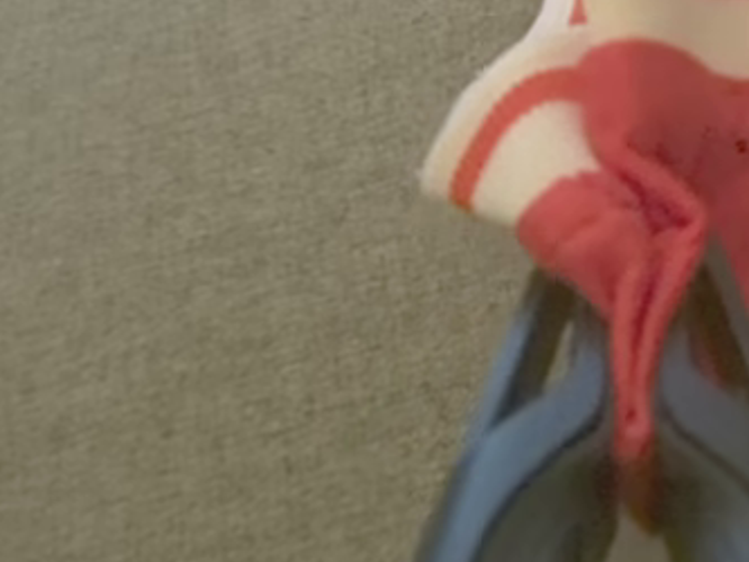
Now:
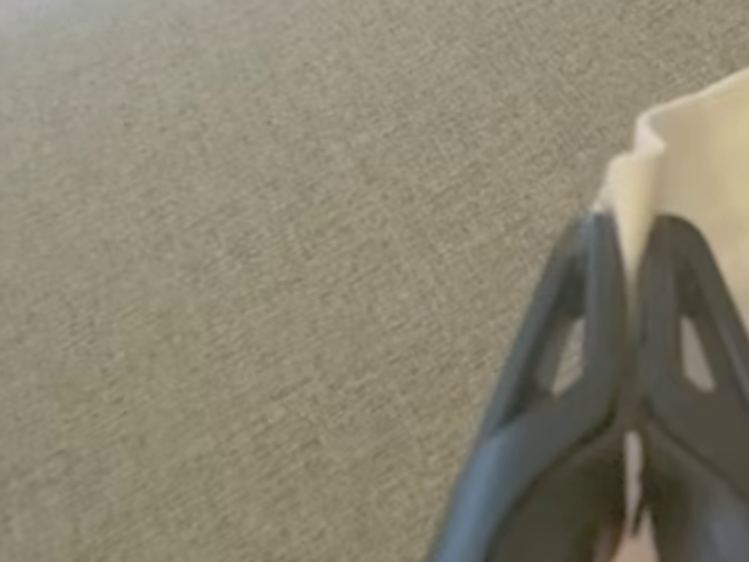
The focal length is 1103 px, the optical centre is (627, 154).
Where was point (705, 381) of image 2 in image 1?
on the gripper
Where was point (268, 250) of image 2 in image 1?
out of view
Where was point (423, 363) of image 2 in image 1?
out of view
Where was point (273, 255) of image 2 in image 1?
out of view
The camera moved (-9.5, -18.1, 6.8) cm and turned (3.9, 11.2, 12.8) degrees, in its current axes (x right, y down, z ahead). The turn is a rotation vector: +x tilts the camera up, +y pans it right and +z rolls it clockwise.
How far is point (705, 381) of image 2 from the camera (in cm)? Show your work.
Same point in image 1: it moves with the camera, so can't triangulate
Estimated depth ≈ 8.6 cm
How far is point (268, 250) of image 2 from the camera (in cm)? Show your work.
Same point in image 1: out of view, so can't triangulate
Estimated depth ≈ 23.3 cm
